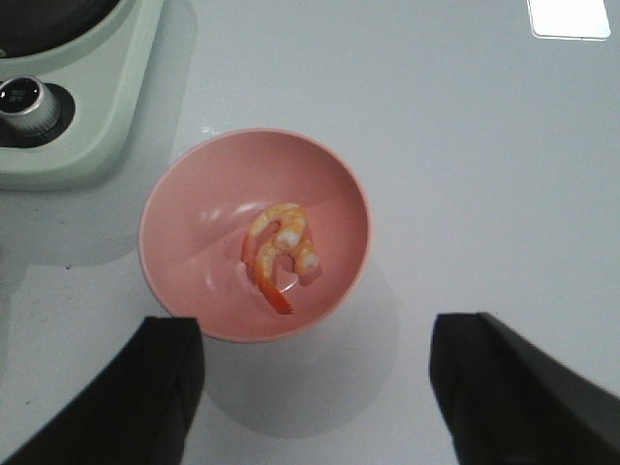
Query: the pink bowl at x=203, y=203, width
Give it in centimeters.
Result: 13.4 centimeters.
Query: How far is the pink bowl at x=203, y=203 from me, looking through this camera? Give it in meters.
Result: 0.319 meters.
